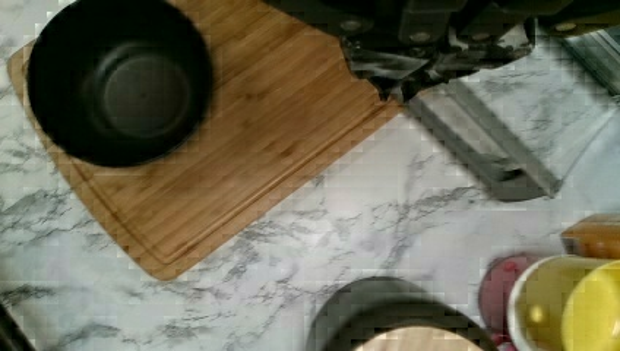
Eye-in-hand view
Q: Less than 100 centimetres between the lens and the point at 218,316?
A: yes
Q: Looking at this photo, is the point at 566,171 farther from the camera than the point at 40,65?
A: yes
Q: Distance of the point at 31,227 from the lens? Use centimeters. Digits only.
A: 48.2
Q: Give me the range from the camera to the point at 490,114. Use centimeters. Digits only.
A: 43.1
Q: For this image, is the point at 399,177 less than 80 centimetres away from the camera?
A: yes
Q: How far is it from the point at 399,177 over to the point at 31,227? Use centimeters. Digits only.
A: 40.0
